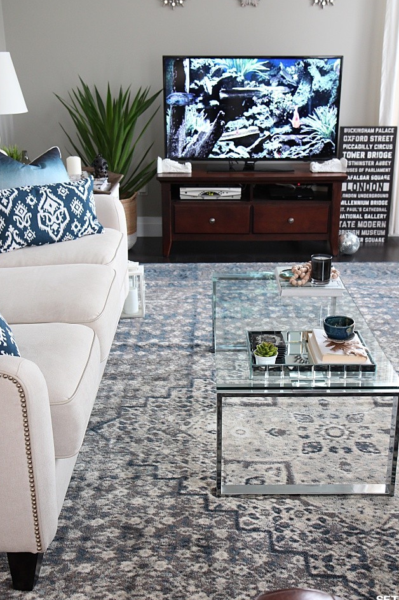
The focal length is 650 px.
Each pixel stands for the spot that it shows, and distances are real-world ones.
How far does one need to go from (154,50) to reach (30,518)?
409 centimetres

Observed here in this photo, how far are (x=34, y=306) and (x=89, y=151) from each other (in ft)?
9.01

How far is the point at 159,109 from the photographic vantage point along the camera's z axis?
5.09 m

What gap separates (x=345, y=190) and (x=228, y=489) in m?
3.40

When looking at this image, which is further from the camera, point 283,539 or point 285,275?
point 285,275

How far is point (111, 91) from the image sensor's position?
5026mm

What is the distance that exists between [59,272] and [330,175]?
2.57m

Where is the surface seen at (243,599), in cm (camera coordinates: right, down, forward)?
(11, 77, 167)

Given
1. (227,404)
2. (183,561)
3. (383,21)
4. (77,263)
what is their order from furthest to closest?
(383,21)
(77,263)
(227,404)
(183,561)

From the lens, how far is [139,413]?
2603mm

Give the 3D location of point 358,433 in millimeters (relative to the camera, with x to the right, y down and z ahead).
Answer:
(604, 506, 2453)

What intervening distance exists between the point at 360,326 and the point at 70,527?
125cm

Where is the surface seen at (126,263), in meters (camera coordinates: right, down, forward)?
(-0.38, -0.19, 3.38)

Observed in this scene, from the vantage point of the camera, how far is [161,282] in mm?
4201

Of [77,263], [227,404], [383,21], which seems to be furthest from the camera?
[383,21]

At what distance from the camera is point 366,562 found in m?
1.80

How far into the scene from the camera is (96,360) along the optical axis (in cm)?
219

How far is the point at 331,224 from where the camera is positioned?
4.76m

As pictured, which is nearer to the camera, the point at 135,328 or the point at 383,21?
the point at 135,328

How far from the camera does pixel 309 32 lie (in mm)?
4859

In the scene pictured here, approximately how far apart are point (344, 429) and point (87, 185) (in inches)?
70.0

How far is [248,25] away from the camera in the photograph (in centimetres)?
484

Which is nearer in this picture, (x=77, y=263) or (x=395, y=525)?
(x=395, y=525)
